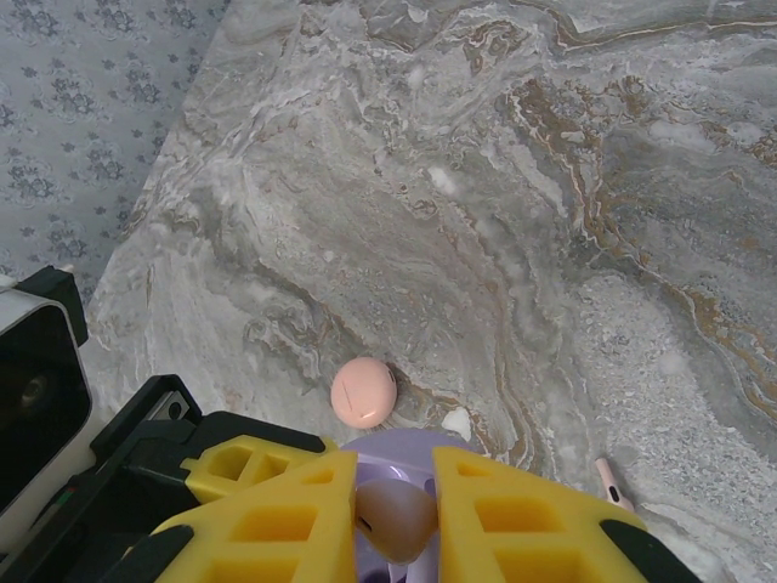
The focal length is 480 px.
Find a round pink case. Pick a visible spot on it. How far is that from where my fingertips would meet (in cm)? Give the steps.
Where the fingertips would meet: pixel (395, 471), depth ≈ 9.3 cm
Round pink case: pixel (362, 391), depth ≈ 32.5 cm
Forward = object depth − fingertip depth = 32.5 − 9.3 = 23.2 cm
Right of the fingertips ≈ -2.0 cm
Down from the fingertips ≈ 3.3 cm
Straight-line distance = √(forward² + right² + down²) = √(23.2² + (-2.0)² + 3.3²) = 23.5 cm
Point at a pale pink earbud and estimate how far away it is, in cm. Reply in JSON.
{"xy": [607, 482], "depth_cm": 24.2}
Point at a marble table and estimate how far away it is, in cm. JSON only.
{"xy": [510, 182], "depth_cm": 33.2}
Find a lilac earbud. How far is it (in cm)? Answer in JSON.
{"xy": [395, 516], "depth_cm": 9.2}
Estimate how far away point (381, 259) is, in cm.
37.3
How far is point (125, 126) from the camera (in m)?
0.631
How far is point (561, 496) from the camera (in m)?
0.070
